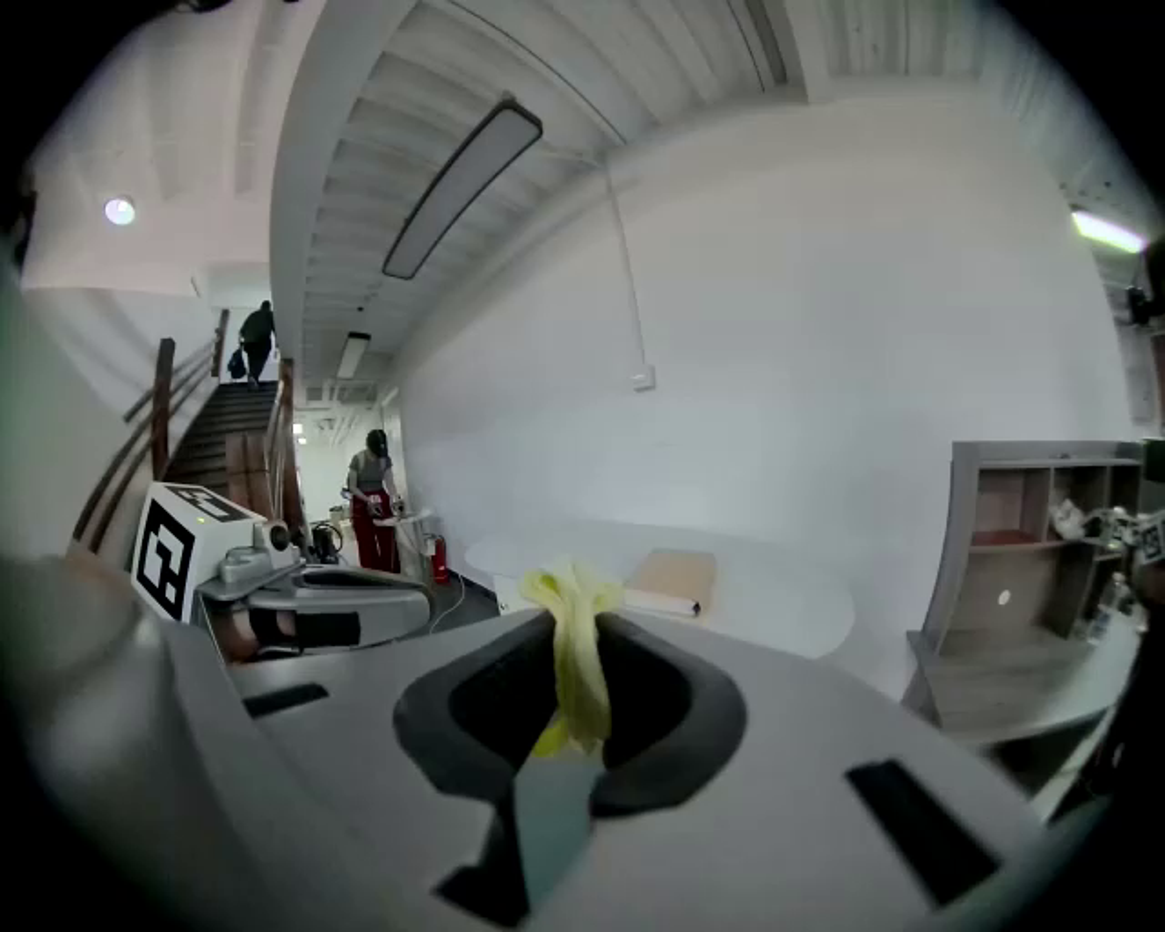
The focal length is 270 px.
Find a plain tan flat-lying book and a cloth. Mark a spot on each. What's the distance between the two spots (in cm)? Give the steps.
Plain tan flat-lying book: at (674, 581), depth ≈ 53.3 cm
Cloth: at (374, 541), depth ≈ 228.5 cm
Difference across the image ≈ 227.5 cm
Depth difference = 228.5 - 53.3 = 175.2 cm
Distance = √(difference across the image² + depth difference²) = √(227.5² + 175.2²) = 287.1 cm
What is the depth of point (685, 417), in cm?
93.2
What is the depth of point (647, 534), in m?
0.967
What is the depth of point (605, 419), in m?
1.147
